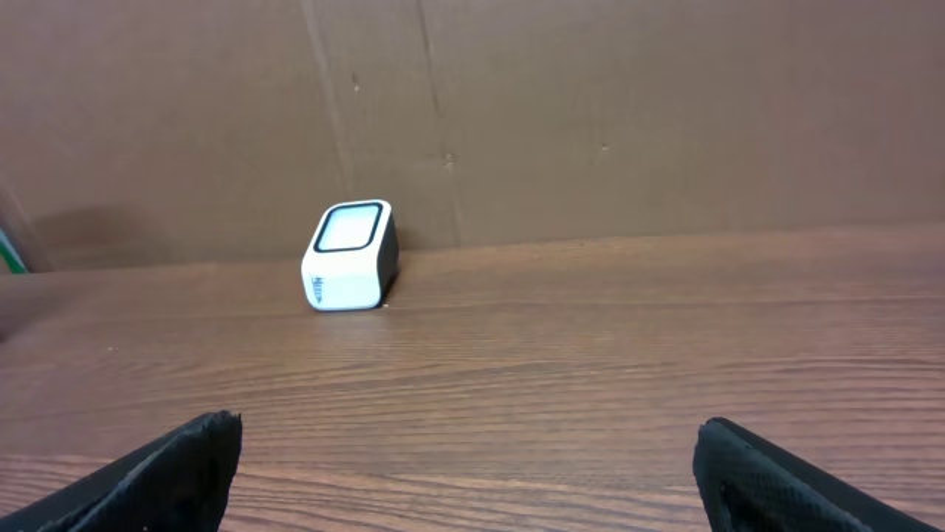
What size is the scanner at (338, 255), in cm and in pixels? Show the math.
Physical size ≈ 10.6 cm
Opposite edges: (304, 255), (397, 255)
Apparent size = 397 − 304 = 93 px
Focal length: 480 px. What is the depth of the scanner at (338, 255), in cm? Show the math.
Distance from the camera = focal length × physical size / apparent size = 480 × 10.6 / 93 = 54.7 cm
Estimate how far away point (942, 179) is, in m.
0.506
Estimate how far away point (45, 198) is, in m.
0.774
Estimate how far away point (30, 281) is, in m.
0.790
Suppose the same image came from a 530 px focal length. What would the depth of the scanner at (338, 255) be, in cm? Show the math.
Distance from the camera = focal length × physical size / apparent size = 530 × 10.6 / 93 = 60.4 cm
